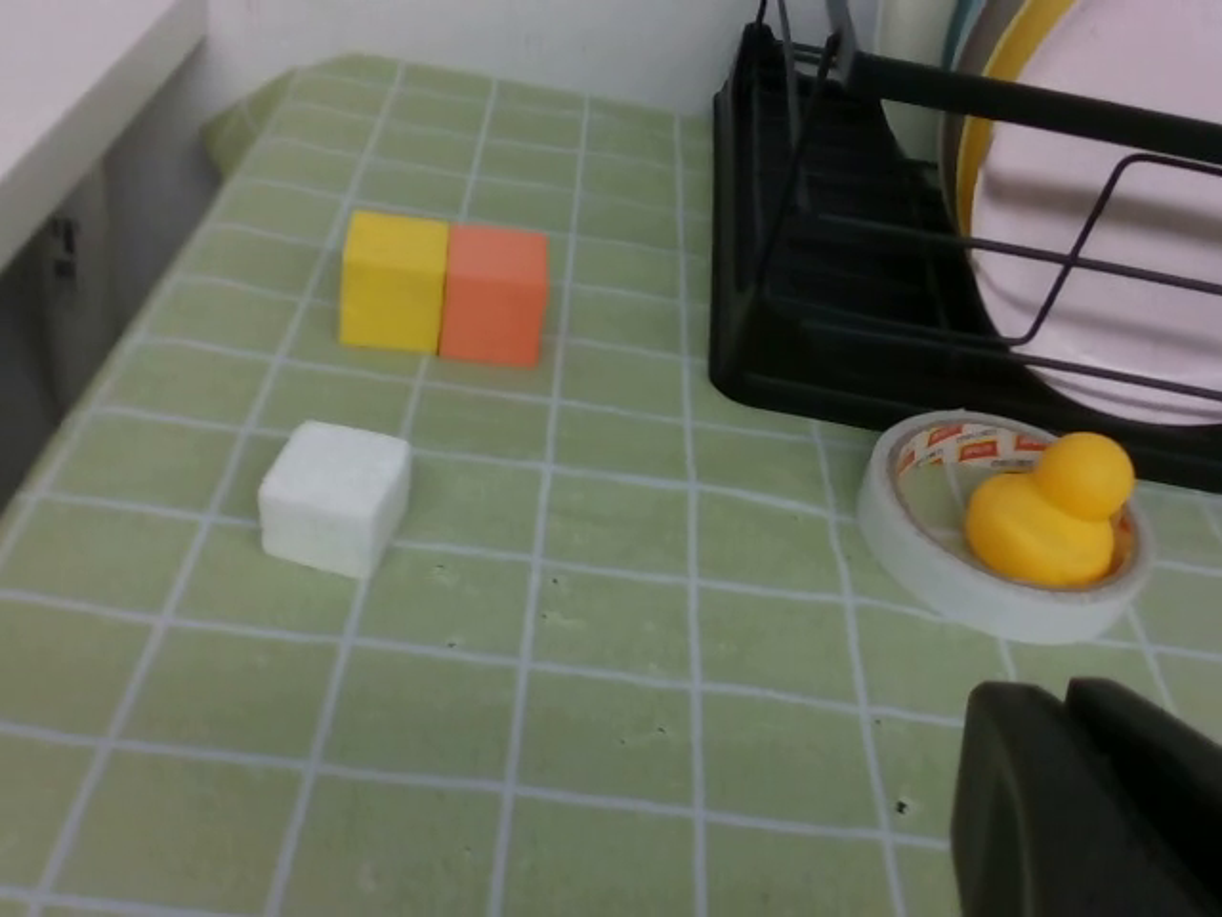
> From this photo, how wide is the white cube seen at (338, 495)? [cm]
3.7 cm
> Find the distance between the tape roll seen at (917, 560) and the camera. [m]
0.330 m
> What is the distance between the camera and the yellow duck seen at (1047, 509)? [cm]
33.8 cm
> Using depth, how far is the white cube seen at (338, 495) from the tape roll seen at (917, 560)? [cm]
16.2 cm
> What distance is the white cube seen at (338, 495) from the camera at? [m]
0.294 m
